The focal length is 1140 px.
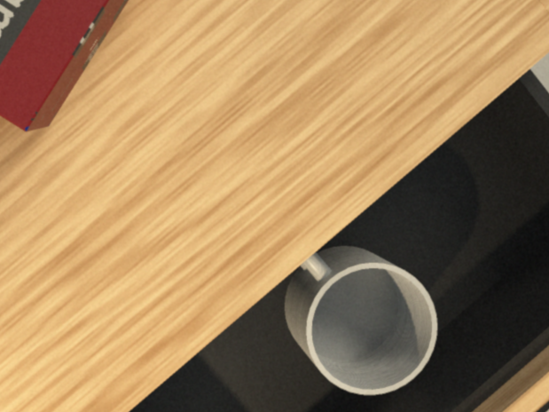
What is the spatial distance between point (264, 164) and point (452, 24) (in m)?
0.114

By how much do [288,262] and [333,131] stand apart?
6.7cm

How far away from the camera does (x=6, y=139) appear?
20.88 inches

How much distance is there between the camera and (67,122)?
534 mm

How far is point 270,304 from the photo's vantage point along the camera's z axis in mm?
715

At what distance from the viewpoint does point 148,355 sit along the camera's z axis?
548 millimetres

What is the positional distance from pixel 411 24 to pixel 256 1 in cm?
7.6

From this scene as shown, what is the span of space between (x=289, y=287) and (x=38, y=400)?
0.694 feet

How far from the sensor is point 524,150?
2.291ft

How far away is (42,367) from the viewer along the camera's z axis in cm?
54.1

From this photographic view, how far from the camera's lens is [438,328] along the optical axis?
732mm

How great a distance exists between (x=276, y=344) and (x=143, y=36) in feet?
0.835

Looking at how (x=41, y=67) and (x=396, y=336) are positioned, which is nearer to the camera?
(x=41, y=67)

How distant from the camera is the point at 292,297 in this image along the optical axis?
27.29 inches

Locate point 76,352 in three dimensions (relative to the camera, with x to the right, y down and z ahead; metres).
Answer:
(-0.094, 0.070, 0.543)

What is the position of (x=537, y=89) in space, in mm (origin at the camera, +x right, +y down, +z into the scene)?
(140, -62, 611)

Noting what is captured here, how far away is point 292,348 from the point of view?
719mm

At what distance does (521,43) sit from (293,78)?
4.49 inches

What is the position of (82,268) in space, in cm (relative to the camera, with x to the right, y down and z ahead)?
(-9.1, 3.0, 54.0)

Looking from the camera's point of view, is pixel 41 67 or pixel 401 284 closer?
pixel 41 67
